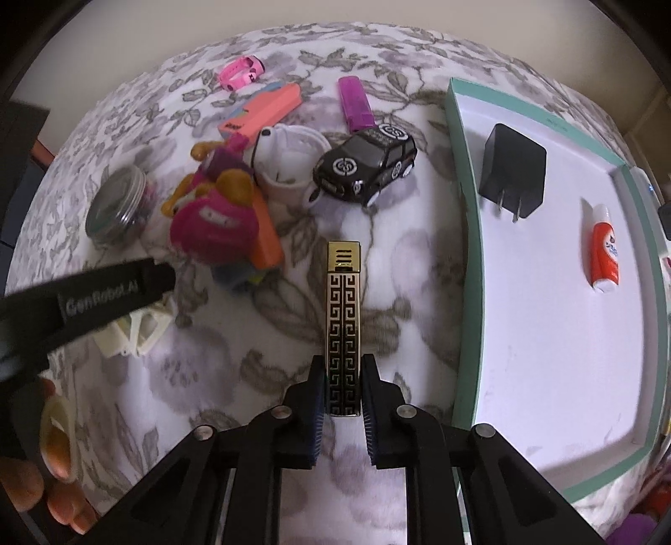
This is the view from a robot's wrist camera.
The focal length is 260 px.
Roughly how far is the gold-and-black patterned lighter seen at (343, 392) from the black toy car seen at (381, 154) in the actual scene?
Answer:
around 0.114 metres
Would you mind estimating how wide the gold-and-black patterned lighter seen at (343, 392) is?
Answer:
around 0.014 metres
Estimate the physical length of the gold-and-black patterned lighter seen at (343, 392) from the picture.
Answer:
around 0.080 metres
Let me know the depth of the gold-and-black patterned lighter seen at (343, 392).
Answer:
around 0.109 metres
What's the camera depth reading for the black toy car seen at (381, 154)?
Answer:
around 0.113 metres
